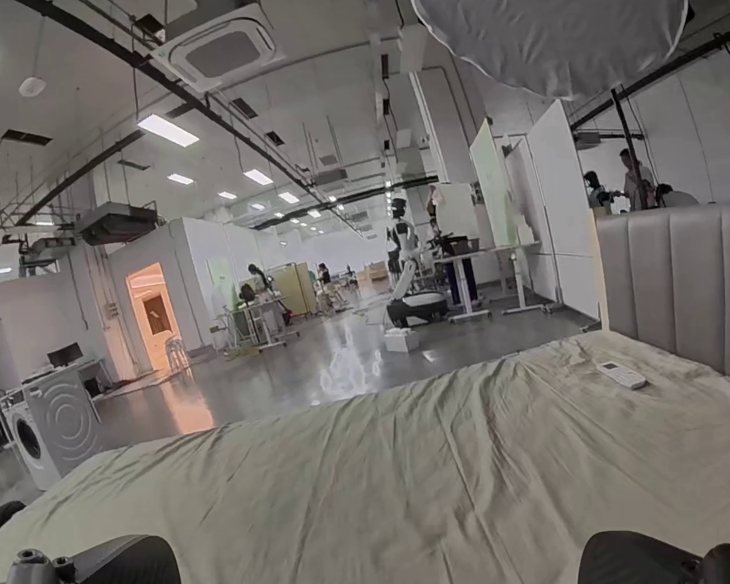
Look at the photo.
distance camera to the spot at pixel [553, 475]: 1.4 feet
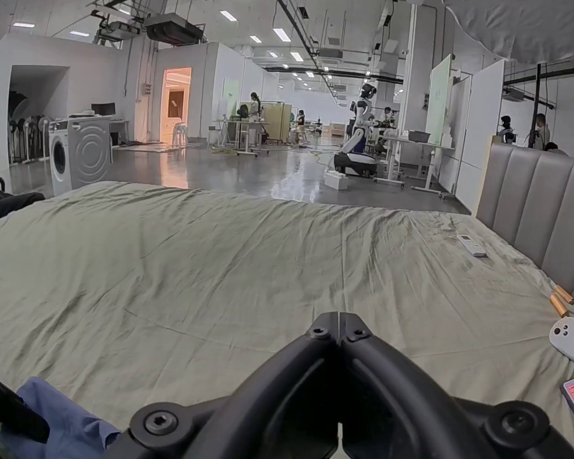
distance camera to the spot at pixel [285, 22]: 19.0 feet
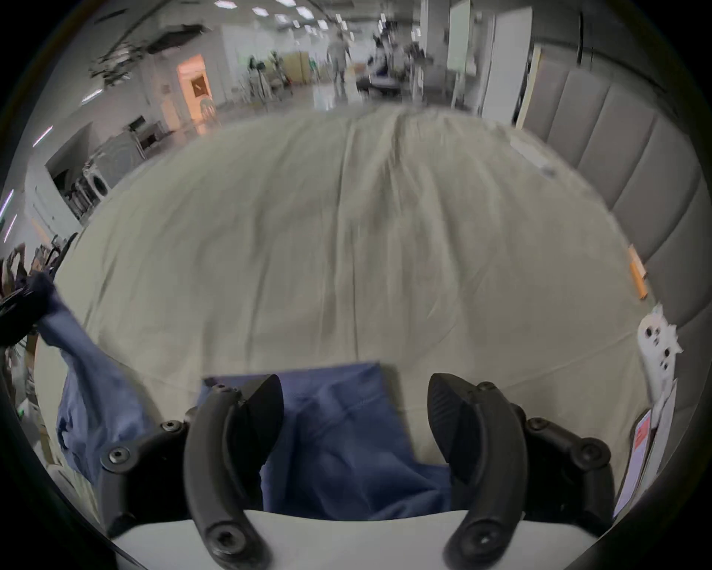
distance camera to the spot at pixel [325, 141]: 1.0 feet
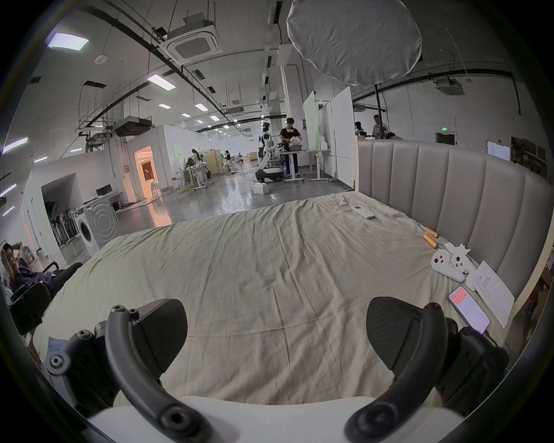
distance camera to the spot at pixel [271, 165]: 14.5 feet
